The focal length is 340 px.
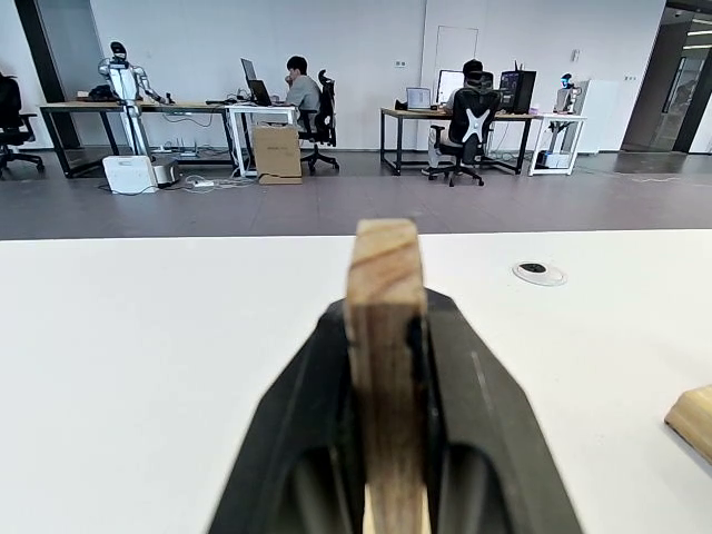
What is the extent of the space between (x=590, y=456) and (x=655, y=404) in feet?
0.275

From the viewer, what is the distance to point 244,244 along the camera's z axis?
46.0 centimetres

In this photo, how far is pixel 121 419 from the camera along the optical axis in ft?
0.718

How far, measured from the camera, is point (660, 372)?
0.909 feet

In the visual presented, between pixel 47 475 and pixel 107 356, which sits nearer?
pixel 47 475

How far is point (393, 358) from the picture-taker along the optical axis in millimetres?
64

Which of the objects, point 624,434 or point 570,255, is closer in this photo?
point 624,434

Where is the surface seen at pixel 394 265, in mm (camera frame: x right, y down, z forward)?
(4, -4, 68)

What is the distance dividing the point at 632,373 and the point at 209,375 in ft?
1.102

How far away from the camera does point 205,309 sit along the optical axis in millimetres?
329

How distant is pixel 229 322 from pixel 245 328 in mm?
21

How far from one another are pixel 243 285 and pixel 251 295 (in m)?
0.026

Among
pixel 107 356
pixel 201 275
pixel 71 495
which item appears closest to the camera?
pixel 71 495

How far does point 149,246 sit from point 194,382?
0.277m

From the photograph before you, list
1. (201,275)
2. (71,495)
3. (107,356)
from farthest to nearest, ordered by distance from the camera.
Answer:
(201,275) > (107,356) > (71,495)

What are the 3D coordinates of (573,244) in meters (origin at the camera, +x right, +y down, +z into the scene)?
(0.300, -0.061, 0.512)

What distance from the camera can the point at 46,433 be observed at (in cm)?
20.7

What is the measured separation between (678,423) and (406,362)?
0.851 feet

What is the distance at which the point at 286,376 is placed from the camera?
65mm

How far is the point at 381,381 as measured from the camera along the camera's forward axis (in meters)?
0.065

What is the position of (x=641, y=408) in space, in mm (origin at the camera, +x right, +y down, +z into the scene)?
(191, 90, 241)

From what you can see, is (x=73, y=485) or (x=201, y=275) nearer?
(x=73, y=485)

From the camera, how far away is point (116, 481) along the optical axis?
0.607ft
